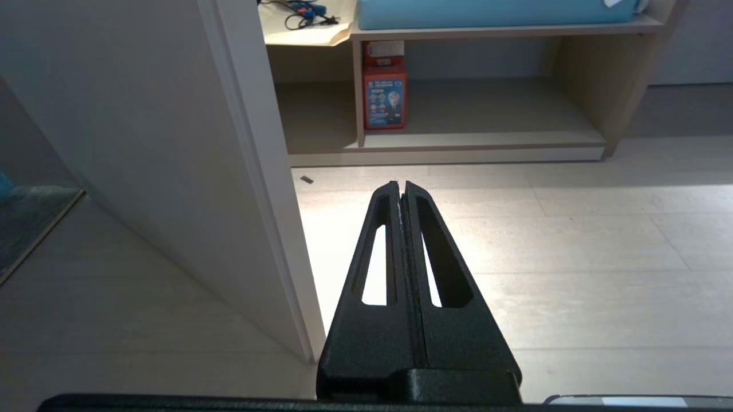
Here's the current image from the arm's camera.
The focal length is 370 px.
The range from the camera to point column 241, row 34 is 13.3 inches.
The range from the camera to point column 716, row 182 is 44.7 inches.
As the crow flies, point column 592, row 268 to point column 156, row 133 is 38.5 inches.
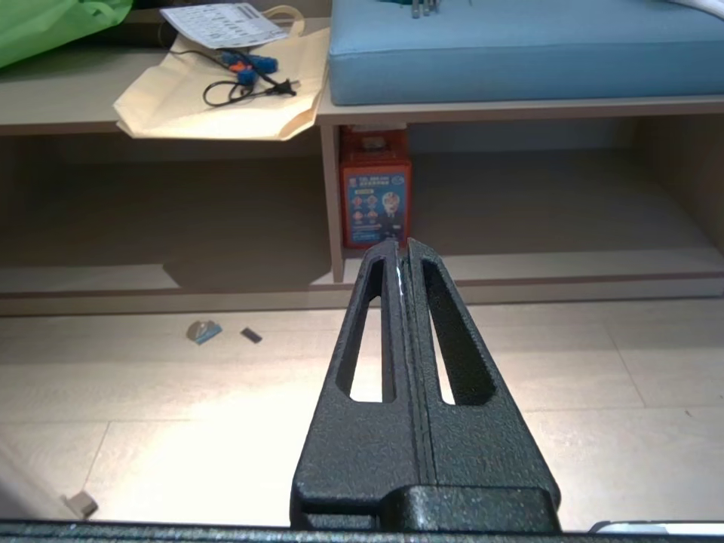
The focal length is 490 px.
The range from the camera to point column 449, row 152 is 50.9 inches.
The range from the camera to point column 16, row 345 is 37.9 inches.
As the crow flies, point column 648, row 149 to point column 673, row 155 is 3.7 inches.
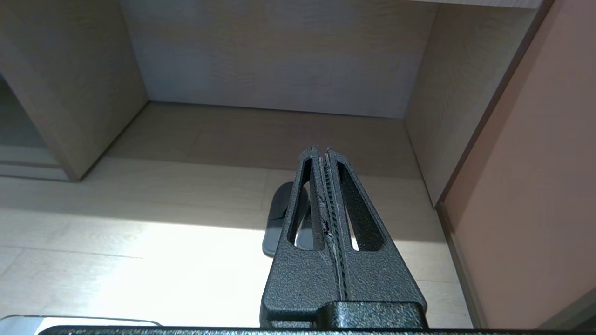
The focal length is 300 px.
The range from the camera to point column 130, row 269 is 30.8 inches.
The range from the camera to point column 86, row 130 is 39.2 inches.
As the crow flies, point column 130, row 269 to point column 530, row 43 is 41.9 inches.
